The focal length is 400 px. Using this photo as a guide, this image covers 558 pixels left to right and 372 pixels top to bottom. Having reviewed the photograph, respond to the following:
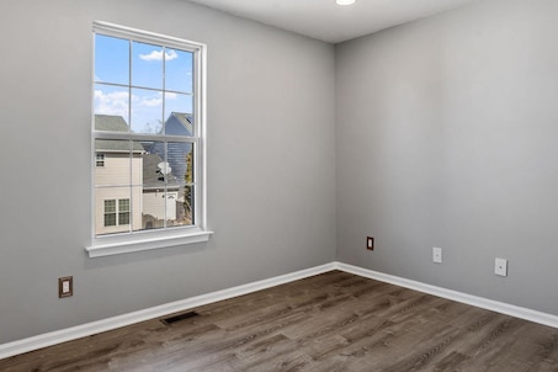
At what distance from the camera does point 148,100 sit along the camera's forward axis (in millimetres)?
3082

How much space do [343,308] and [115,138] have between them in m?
2.17

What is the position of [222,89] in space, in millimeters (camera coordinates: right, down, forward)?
(-479, -821, 3398)

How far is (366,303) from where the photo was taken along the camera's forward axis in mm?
3329

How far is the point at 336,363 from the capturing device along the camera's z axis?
236 cm

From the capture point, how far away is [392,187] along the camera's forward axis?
3.83 meters

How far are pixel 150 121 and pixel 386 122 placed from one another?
2152mm

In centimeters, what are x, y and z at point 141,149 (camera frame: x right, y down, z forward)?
(-104, -28, 306)

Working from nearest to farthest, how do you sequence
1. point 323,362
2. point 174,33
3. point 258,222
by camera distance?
point 323,362, point 174,33, point 258,222

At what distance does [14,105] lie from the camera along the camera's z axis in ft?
8.01

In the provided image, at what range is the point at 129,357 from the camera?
2439 millimetres

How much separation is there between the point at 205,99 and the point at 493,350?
2718mm

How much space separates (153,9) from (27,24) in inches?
33.9

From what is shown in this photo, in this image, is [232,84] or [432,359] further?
[232,84]

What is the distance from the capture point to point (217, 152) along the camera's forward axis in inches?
134

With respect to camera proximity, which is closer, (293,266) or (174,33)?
(174,33)

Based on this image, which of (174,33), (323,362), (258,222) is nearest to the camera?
(323,362)

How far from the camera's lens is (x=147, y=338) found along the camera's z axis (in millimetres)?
2704

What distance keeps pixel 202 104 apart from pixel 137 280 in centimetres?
146

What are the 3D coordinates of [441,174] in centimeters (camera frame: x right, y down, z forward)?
(140, -10, 346)

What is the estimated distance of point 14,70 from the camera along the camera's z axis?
2.43 metres

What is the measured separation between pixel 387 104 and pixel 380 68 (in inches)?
14.3

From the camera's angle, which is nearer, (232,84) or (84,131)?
(84,131)
